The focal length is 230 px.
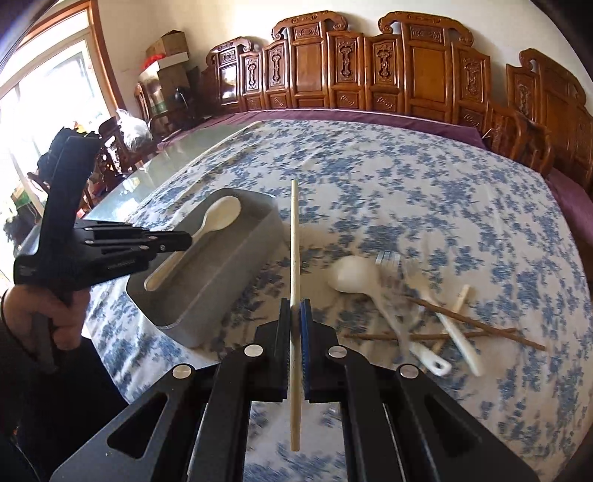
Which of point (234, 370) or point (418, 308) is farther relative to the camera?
point (418, 308)

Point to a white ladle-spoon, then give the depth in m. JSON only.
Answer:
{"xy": [352, 274], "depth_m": 0.228}

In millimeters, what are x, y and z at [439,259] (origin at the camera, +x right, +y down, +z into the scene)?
(179, 21, 246)

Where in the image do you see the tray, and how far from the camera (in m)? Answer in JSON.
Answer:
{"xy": [218, 293], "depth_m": 0.223}

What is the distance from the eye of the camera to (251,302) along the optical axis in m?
0.251

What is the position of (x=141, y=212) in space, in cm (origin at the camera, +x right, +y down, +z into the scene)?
(-37.6, -7.3, 46.3)

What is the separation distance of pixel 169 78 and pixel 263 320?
2169 mm

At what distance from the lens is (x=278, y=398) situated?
0.216 feet

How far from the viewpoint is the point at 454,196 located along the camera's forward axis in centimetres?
32.3

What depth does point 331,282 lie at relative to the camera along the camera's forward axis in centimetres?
24.5

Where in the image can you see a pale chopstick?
[295,237]

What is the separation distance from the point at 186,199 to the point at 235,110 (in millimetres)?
1496

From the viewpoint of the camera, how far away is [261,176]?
0.451 m

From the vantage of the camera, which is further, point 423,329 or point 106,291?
point 106,291

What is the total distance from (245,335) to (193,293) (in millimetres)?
100

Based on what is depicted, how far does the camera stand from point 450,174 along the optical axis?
373mm

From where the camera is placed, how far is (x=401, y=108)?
99.6cm

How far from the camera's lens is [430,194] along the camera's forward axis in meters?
0.335

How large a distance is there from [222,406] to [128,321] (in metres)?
0.305

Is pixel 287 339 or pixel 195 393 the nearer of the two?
pixel 195 393
